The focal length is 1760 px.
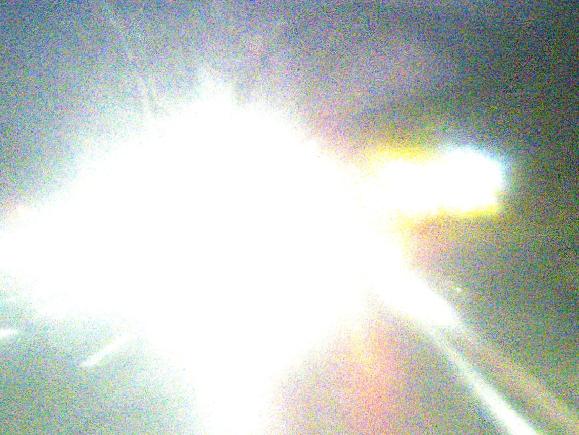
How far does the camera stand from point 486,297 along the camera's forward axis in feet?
206

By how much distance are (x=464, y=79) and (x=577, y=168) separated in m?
5.13

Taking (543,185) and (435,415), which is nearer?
(435,415)

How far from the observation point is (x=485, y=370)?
1617 cm

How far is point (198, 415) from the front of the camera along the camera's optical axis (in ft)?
42.8

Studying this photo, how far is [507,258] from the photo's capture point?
71.0 m

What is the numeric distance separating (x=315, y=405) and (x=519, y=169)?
191ft

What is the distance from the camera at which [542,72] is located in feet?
205

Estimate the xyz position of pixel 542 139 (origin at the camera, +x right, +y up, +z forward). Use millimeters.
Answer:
(9059, 2744, 62744)

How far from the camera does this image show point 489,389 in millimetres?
14645

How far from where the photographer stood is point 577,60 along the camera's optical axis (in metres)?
33.6

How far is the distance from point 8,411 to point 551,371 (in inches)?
176

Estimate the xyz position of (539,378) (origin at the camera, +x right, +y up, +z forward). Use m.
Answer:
(2.07, -1.32, 14.52)

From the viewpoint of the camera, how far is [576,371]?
14403 millimetres

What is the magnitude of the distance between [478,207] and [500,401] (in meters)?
57.9

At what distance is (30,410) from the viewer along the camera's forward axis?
1339 centimetres

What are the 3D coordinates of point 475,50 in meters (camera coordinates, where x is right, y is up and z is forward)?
(6.65, 5.91, 62.71)

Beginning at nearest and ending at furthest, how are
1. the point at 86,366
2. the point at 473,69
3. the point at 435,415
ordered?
the point at 435,415
the point at 86,366
the point at 473,69

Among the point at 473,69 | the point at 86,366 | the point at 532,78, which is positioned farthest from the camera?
the point at 473,69

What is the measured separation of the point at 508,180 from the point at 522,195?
8.00 metres

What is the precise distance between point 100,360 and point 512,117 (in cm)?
4712

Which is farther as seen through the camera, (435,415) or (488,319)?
(488,319)
